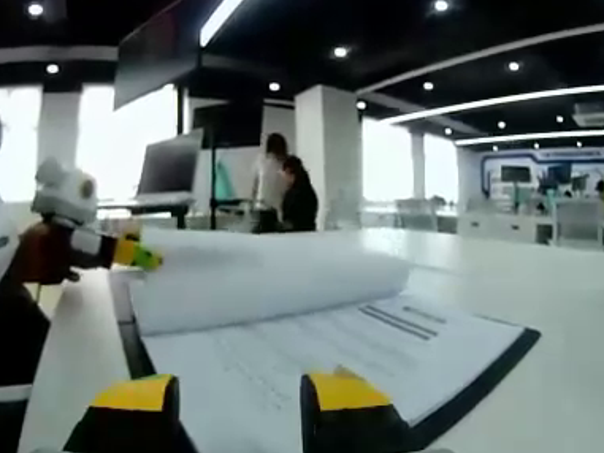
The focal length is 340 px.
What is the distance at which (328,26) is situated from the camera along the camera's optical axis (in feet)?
10.959

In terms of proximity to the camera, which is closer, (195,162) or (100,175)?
(195,162)

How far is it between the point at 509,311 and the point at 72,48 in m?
4.384

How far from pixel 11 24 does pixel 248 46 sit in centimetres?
293.7

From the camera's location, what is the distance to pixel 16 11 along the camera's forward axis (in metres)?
1.899

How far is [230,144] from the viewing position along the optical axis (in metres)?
2.226

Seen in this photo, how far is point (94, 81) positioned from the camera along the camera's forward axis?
148.83 inches

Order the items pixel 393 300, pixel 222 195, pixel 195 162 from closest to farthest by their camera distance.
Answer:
pixel 393 300, pixel 195 162, pixel 222 195

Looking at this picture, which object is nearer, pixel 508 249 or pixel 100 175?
pixel 508 249

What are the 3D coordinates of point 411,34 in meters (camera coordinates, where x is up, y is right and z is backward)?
(2.206, 1.380, -3.322)

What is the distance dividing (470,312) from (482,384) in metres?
0.158

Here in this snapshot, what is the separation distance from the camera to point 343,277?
1.212 feet

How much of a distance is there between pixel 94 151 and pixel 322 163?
325.5 cm

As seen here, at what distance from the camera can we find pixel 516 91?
167.54 inches

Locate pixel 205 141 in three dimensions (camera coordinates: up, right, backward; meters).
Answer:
(0.591, -0.658, -2.201)

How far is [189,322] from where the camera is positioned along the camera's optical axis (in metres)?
0.273

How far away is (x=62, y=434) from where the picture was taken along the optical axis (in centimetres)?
10.9

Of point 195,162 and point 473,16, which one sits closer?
point 195,162

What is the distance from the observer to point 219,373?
0.661 ft

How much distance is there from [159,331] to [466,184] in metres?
6.932

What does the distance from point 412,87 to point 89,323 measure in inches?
223.16

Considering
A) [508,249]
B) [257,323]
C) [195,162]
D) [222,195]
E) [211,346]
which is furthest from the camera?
[222,195]

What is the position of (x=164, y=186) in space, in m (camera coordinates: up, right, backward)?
(0.147, -0.494, -1.131)
